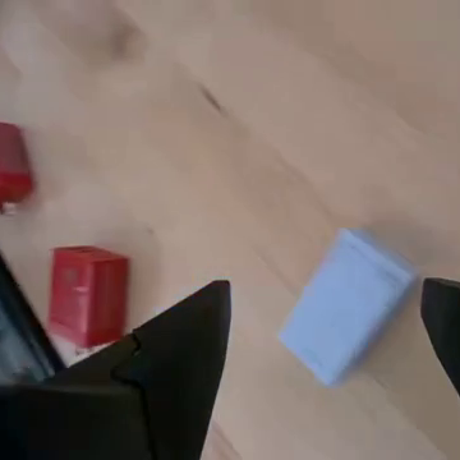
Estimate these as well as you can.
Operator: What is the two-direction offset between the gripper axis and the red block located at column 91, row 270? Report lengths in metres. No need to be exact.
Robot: Left 0.13m, down 0.06m.
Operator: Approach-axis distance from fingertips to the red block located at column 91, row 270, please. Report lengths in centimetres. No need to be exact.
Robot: About 13cm.
